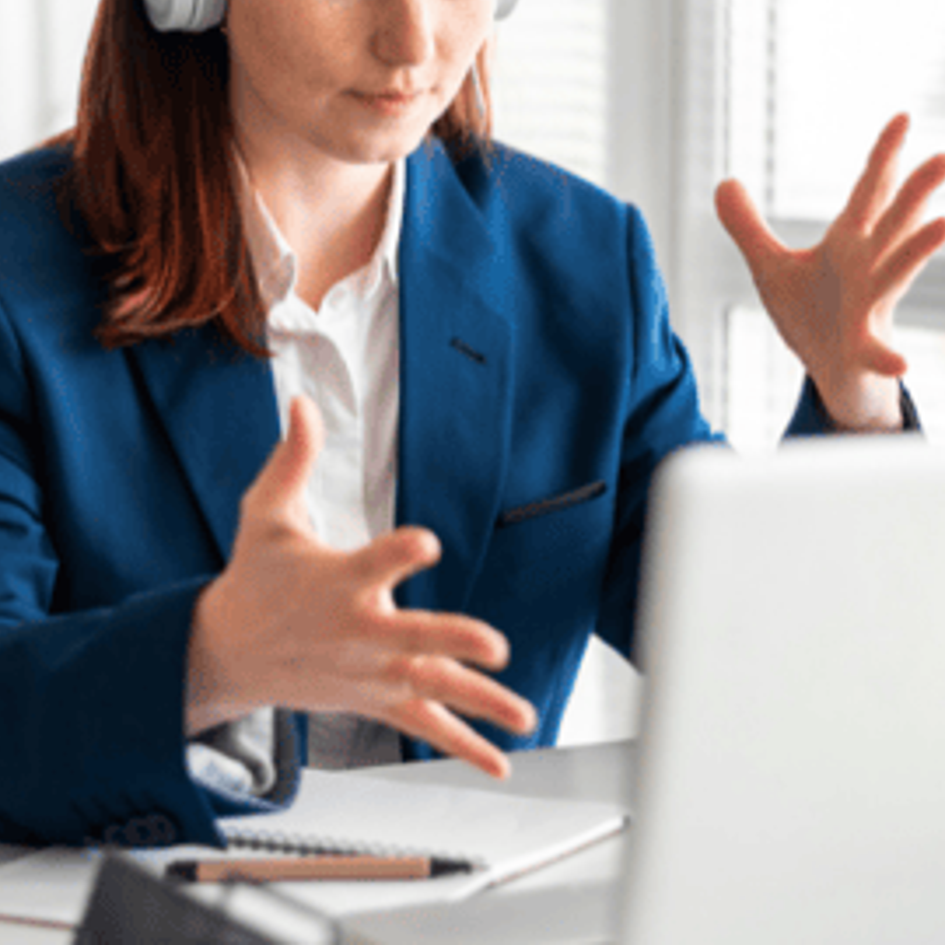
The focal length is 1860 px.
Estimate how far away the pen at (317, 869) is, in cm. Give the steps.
Opposite edges: (164, 871), (472, 867)
Physical size parallel to the image plane ≈ 14.8 cm
Size in the image = √((472 − 164)² + (871 − 867)²) = 308 px
Depth = focal length × physical size / size in the image = 1860 × 14.8 / 308 = 89.4 cm
